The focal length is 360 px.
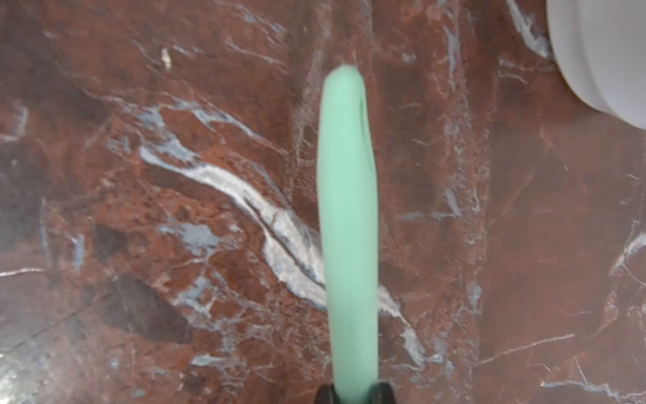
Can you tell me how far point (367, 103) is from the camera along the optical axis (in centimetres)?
11.4

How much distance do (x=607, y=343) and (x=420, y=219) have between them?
142mm

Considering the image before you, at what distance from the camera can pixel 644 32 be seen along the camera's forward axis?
0.288 feet

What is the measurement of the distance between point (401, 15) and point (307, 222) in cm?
6.8

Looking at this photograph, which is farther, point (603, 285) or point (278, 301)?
point (603, 285)

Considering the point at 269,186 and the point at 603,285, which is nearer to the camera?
the point at 269,186

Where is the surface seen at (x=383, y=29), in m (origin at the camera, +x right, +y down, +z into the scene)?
(0.019, -0.050, 0.110)

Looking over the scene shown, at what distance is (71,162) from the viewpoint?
0.326ft

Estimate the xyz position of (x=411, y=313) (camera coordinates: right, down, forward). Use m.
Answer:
(0.035, 0.041, 0.138)

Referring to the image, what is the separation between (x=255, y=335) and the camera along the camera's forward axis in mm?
123

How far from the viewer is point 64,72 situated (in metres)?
0.095

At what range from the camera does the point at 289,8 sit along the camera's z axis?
10.3 cm

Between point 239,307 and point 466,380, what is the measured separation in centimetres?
10.6

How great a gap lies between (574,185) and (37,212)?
0.187m

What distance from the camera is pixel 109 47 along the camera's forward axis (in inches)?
3.76

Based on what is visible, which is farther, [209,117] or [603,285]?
[603,285]

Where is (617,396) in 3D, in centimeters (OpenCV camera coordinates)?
(17.1, 10.6, 19.0)

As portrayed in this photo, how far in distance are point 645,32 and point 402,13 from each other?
0.067 meters

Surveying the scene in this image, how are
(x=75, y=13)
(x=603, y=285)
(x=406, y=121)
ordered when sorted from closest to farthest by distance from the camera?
(x=75, y=13)
(x=406, y=121)
(x=603, y=285)

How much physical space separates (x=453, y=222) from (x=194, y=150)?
0.304ft

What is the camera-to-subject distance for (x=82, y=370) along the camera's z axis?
11.2 centimetres

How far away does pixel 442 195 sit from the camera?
13.0 cm

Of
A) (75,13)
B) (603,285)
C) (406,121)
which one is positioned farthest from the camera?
(603,285)
